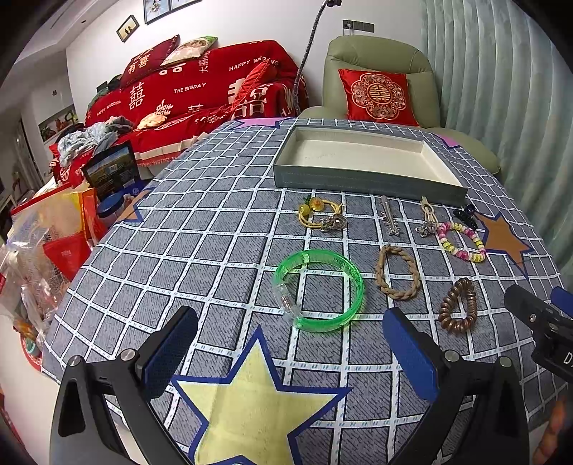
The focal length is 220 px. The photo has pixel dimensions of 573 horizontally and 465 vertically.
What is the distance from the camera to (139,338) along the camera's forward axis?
0.500 feet

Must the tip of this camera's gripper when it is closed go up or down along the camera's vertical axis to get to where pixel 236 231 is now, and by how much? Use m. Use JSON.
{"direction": "up", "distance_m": 0.049}

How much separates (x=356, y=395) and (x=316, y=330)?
0.058 meters

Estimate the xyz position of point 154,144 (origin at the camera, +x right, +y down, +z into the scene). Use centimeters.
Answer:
(-84.9, -63.1, 109.7)

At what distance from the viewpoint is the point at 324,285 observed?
0.623ft

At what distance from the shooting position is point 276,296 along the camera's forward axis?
0.578 ft

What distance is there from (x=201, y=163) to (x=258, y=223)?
236 millimetres

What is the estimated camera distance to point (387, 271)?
0.195m

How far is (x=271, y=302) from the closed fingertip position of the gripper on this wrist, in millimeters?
54

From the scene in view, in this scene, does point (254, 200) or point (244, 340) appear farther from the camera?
point (254, 200)

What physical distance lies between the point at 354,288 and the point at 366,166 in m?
0.241

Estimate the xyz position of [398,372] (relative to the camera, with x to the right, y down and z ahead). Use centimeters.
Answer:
(8.1, 9.4, 13.0)

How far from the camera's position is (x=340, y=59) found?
0.994 meters

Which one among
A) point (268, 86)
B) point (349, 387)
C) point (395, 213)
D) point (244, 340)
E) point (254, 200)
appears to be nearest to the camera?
point (349, 387)

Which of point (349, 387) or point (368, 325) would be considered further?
point (368, 325)

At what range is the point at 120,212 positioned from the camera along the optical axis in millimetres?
451

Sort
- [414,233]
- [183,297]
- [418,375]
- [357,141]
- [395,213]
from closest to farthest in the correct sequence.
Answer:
[418,375] < [183,297] < [414,233] < [395,213] < [357,141]

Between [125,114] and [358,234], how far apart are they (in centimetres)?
243.1

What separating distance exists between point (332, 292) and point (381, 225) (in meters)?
0.110

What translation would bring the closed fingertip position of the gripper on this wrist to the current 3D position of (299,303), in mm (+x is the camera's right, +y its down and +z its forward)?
(9, 14, 49)

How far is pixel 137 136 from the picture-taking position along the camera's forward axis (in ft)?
3.716

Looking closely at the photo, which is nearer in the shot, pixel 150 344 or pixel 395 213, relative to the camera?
pixel 150 344

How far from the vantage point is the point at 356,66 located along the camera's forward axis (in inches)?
38.75

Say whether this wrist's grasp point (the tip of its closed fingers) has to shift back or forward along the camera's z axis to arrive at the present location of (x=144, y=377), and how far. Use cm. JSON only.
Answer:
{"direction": "back", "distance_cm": 7.7}

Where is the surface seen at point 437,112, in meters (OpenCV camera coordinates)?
(0.943, -0.845, 0.983)

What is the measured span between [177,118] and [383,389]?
5.727ft

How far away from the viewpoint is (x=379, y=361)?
0.452 ft
